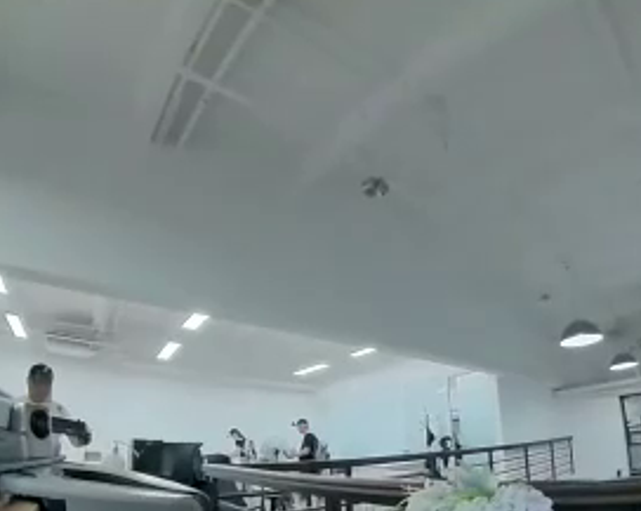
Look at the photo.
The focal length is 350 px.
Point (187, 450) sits one hundred twenty-four centimetres from the camera.
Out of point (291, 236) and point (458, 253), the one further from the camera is point (458, 253).
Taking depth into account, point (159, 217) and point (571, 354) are seven hundred thirteen centimetres apart.
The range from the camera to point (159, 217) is two hundred seventy-three centimetres.
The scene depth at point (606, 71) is two hundred twenty-one centimetres.
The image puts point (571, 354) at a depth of five hundred seventy centimetres.
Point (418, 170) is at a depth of three hundred thirty-five centimetres.
